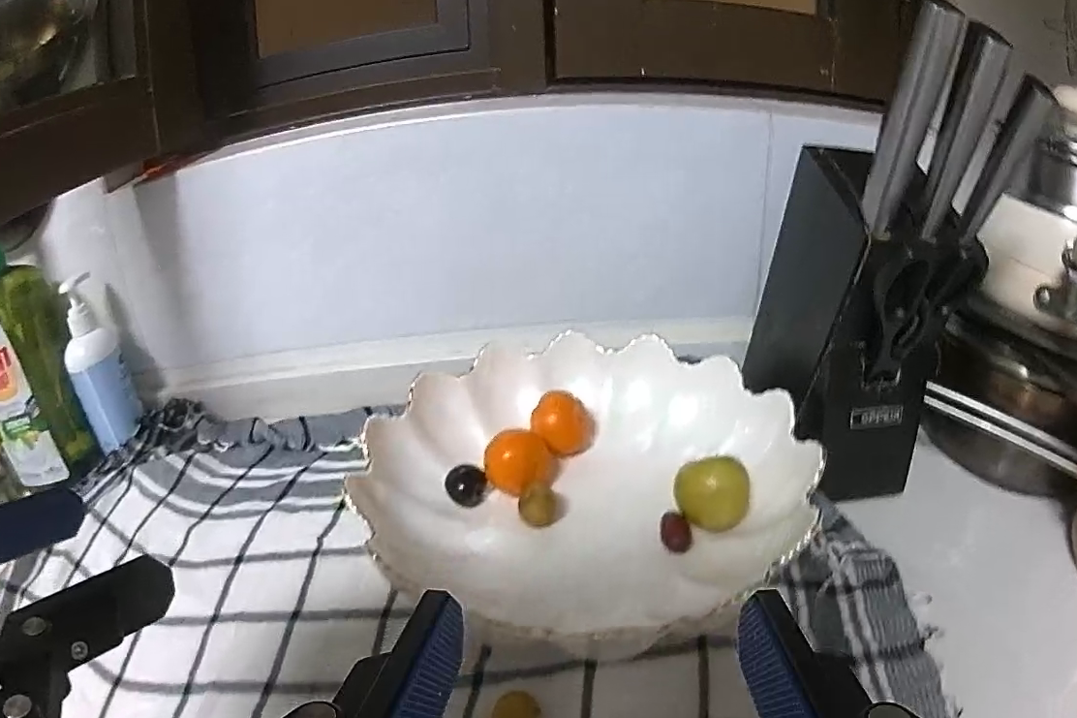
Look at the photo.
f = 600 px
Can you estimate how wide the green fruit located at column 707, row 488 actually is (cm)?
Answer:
4.6 cm
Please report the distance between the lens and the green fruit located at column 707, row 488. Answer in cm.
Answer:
35.6 cm
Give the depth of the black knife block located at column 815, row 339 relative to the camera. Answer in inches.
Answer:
14.2 in
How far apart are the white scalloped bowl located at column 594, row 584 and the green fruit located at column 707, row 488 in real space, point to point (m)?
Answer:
0.089 m
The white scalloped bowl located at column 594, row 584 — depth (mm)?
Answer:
341 mm
